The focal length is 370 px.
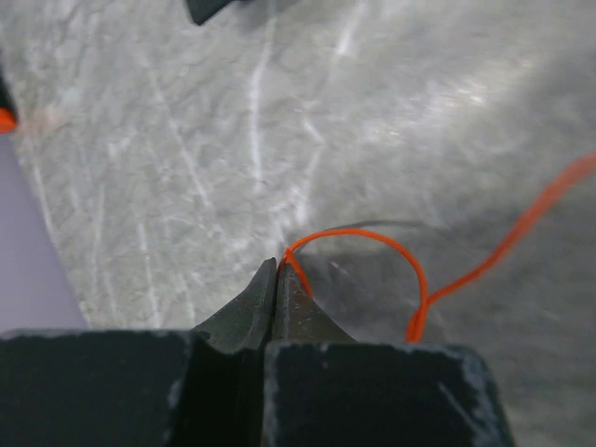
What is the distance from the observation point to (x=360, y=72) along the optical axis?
11.4cm

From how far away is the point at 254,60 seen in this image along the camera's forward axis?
13.5 cm

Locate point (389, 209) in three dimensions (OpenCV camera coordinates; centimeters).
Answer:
(3.1, -0.5, 12.1)

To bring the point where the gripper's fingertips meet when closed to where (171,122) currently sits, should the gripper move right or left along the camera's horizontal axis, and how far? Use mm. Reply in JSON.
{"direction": "left", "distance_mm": 53}

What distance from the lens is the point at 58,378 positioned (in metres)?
0.032

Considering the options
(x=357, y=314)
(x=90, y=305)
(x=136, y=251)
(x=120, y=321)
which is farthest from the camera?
(x=90, y=305)

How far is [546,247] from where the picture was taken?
0.323 ft

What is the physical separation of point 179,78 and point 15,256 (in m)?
0.245

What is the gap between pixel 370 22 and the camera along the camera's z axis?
0.357 feet

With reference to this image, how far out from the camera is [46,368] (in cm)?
3.2

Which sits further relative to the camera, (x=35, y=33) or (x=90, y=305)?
(x=90, y=305)

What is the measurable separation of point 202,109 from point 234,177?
0.107 ft

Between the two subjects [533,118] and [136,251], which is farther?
[136,251]

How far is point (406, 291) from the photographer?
0.125 meters

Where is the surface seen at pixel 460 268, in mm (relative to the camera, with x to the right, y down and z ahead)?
(51, 13, 113)

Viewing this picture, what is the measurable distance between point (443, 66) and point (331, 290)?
0.283 ft

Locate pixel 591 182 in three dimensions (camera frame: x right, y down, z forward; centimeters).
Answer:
(7.3, -1.1, 8.9)

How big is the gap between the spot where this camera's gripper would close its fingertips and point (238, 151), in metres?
0.052

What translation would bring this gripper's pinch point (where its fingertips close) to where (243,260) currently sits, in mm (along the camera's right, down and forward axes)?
(-18, -2, 18)

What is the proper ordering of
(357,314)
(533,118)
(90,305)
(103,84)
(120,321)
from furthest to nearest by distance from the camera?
(90,305) > (120,321) > (103,84) > (357,314) > (533,118)

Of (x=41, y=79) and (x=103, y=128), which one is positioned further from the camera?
(x=41, y=79)

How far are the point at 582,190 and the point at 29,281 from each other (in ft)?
1.203

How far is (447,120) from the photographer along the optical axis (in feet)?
0.341

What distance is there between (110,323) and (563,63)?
0.957 ft

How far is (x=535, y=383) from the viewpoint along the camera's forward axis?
0.358 ft

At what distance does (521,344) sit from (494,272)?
0.023 m

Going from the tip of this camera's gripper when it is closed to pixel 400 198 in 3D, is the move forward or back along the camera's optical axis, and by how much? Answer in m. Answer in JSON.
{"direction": "back", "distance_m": 0.031}
